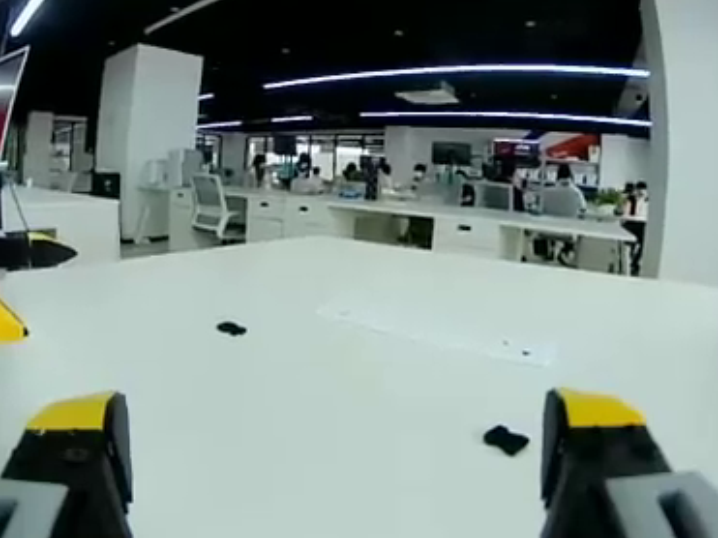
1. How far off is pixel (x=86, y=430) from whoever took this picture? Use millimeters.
78 millimeters
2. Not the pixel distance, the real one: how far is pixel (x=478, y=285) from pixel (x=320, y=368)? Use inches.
17.4 inches
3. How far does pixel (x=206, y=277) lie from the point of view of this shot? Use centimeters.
65.5 centimeters
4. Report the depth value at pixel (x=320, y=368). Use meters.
0.372 meters
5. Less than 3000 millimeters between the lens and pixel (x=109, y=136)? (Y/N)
N
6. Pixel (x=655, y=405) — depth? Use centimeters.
28.7 centimeters
